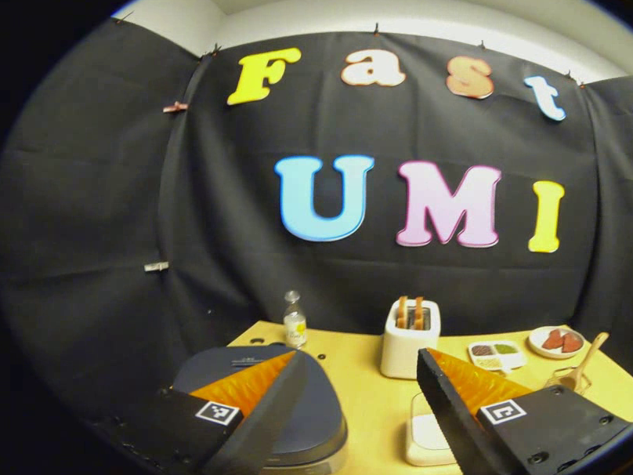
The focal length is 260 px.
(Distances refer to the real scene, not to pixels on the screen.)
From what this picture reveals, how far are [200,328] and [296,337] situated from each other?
1.661ft

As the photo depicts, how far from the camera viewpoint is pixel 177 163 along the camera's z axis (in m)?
0.91

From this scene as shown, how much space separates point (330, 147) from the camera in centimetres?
79.8

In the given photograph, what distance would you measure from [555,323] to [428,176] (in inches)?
33.19

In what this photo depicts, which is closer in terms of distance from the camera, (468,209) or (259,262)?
(468,209)

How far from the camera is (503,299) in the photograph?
661mm

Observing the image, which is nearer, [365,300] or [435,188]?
[435,188]

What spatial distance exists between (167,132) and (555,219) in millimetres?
1578

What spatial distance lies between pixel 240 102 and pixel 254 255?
70.4cm

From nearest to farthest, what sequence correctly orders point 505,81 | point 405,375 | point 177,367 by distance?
point 405,375 < point 505,81 < point 177,367

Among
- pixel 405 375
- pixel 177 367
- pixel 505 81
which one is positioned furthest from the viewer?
pixel 177 367

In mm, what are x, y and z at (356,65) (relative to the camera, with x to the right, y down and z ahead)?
(116, -749, 738)

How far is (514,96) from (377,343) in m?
1.13

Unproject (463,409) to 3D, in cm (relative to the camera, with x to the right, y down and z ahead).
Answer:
(5.1, 7.4, 6.0)

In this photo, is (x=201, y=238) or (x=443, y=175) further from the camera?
(x=201, y=238)

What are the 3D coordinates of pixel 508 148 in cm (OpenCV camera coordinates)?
(62.4, -35.1, 60.8)

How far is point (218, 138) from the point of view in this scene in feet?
2.93

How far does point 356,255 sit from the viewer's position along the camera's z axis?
0.80 m

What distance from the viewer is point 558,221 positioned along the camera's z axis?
1.892 ft

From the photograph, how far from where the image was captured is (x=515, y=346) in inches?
19.67

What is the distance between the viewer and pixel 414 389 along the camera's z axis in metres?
0.45

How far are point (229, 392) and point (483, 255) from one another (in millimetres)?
834

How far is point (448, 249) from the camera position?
720 mm
